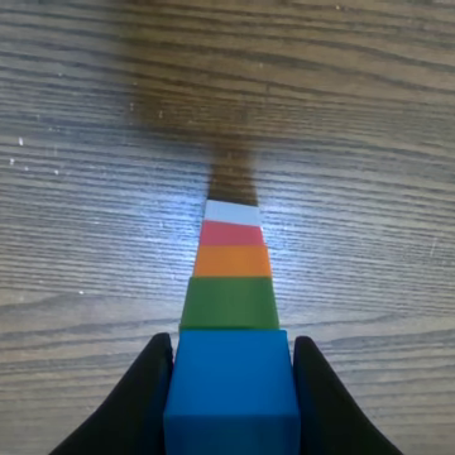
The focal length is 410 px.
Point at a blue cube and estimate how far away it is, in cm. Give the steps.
Position in the image: (233, 408)
Endpoints: (168, 392), (295, 392)
Apparent size = 295 − 168 = 127 px
Real size ≈ 2.3 cm
Distance from the camera = focal length × real size / apparent size = 410 × 2.3 / 127 = 7.4 cm
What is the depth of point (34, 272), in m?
0.213
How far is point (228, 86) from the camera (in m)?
0.181
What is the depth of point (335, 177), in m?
0.197
